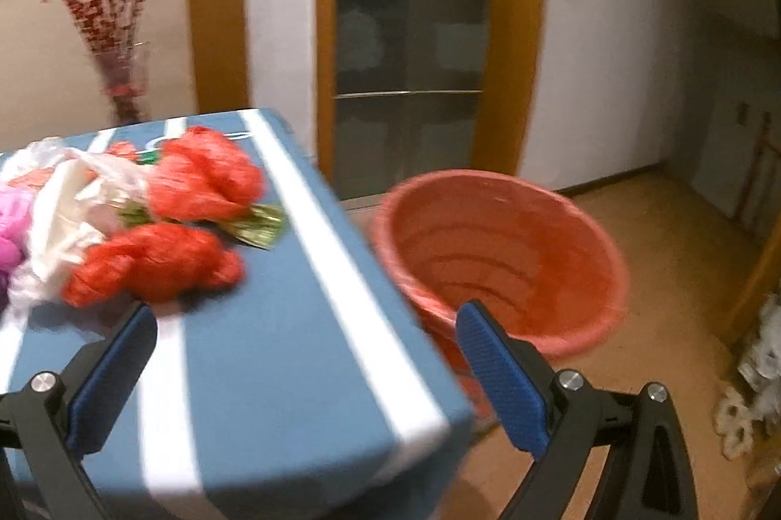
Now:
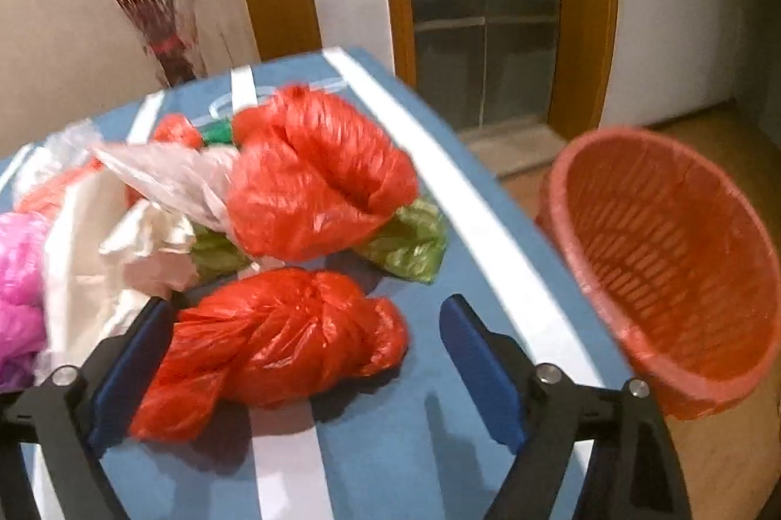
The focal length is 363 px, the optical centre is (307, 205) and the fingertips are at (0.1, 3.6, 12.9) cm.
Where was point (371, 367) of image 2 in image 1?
[214, 277]
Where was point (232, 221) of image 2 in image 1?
[149, 195]
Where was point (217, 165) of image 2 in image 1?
[146, 167]
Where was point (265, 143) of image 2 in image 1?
[174, 155]
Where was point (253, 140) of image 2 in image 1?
[168, 153]
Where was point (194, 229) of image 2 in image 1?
[128, 198]
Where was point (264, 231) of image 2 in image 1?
[166, 200]
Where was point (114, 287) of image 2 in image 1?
[79, 221]
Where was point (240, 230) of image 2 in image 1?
[153, 200]
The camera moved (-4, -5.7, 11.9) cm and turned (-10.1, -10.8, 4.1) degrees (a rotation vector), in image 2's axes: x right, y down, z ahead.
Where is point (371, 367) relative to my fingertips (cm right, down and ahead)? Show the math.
In image 1: (214, 277)
Lens distortion: small
Without the rotation = (214, 277) rotated by (10.1, 10.8, -4.1) degrees = (288, 215)
Disparity in y = 215 - 367 = -152 px
Pixels from centre = 215 - 205 = 10 px
Depth = (focal length · move down - pixels from centre · move ahead) / disparity = (363 · (-5.7) - 10 · 11.9) / (-152) = (-2069.1 - 119) / (-152) = -2188.1 / (-152) = 14.4 cm
Right of the camera ≈ 2.8 cm
Down from the camera ≈ 7.0 cm
From the fingertips = (right, down, depth) - fingertips = (2.8, 7.0, 14.4) - (0.1, 3.6, 12.9) = (2.7, 3.4, 1.5) cm
Would closing now pinch that exact spot? no
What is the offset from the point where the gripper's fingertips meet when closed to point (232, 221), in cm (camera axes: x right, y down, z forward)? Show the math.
In image 1: (149, 195)
Lens distortion: small
Without the rotation = (149, 195) rotated by (10.1, 10.8, -4.1) degrees = (221, 141)
Disparity in y = 141 - 221 = -80 px
Pixels from centre = 141 - 205 = -64 px
Depth = (focal length · move down - pixels from centre · move ahead) / disparity = (363 · (-5.7) - (-64) · 11.9) / (-80) = (-2069.1 - (-761.6)) / (-80) = -1307.5 / (-80) = 16.3 cm
Right of the camera = (x - centre x) · depth / focal length = (232 - 307) · 16.3 / 363 = -3.4 cm
Down from the camera = (y - centre y) · depth / focal length = (221 - 205) · 16.3 / 363 = 0.7 cm
From the fingertips = (right, down, depth) - fingertips = (-3.4, 0.7, 16.3) - (0.1, 3.6, 12.9) = (-3.5, -2.9, 3.4) cm
Would closing now pinch that exact spot? no
